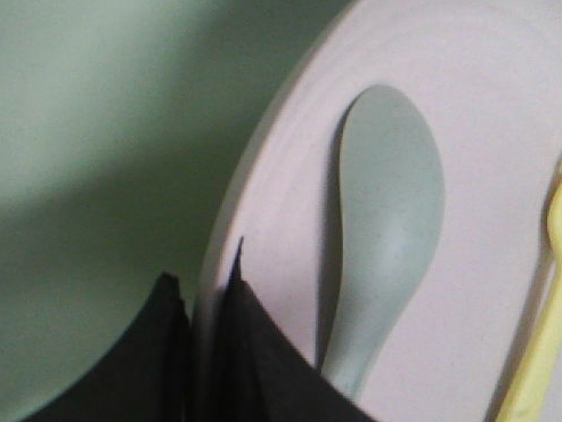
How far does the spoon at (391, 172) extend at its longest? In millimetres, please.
Around 76 mm
